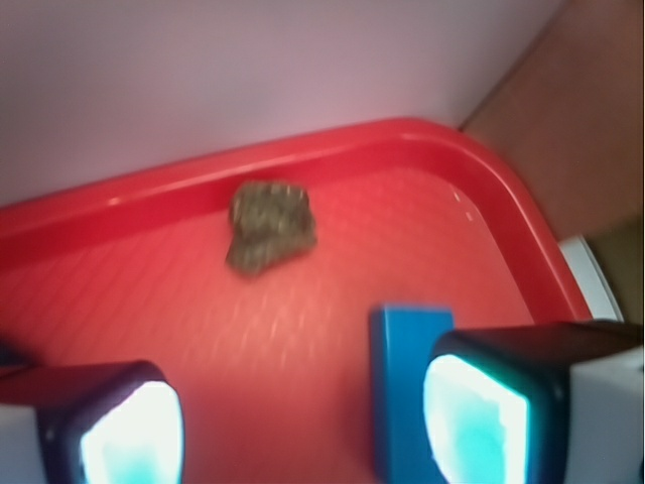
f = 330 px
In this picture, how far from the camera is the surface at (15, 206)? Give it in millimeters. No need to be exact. 130 millimetres.
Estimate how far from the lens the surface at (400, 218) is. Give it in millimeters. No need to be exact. 160 millimetres.
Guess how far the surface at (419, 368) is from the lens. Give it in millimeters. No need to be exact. 125 millimetres.
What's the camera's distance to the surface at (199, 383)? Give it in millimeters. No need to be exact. 128 millimetres.
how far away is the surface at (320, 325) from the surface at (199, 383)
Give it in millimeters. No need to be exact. 54 millimetres.
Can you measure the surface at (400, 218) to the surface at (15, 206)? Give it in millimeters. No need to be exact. 171 millimetres.
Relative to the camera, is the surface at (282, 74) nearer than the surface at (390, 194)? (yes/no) Yes.
